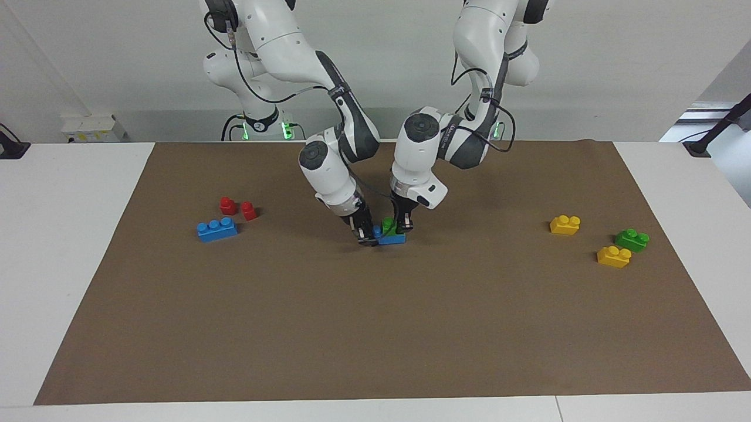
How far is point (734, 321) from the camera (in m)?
0.904
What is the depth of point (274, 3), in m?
0.734
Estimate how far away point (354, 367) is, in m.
0.820
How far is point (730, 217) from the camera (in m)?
1.098
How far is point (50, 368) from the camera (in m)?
0.803
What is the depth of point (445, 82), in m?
1.813
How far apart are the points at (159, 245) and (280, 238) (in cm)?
32.8
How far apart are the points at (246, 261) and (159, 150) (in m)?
0.554
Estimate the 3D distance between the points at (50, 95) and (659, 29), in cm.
286.5
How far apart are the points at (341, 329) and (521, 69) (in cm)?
92.3
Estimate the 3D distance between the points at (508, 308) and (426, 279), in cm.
21.6
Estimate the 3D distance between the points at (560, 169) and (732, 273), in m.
0.520
